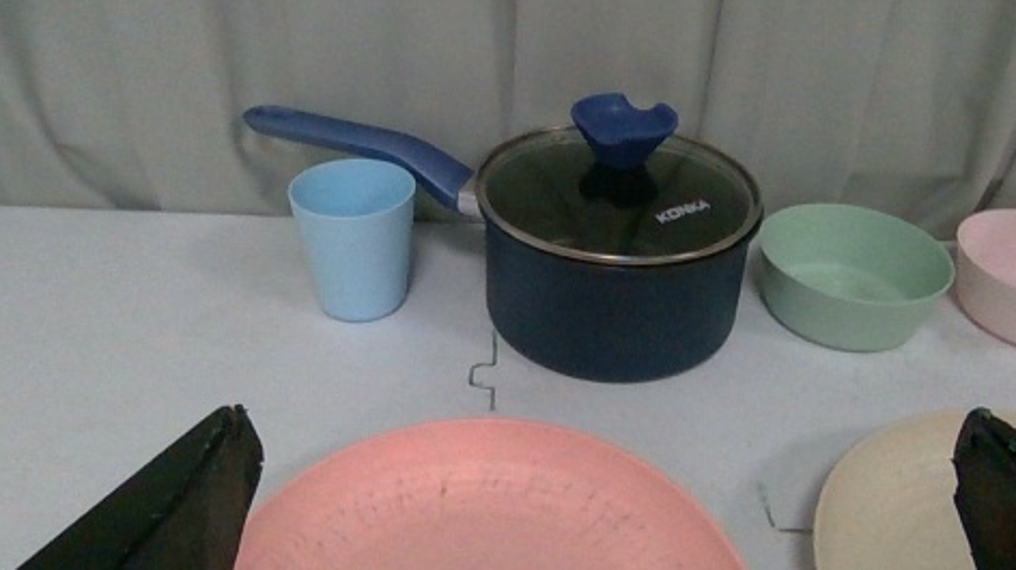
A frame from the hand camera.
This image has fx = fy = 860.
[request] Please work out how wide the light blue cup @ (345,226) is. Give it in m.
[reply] 0.065 meters
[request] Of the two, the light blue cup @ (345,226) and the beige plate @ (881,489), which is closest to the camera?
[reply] The beige plate
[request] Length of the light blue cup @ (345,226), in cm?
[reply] 10.3 centimeters
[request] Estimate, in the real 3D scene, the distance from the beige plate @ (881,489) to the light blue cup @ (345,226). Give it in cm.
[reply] 31.7 centimeters
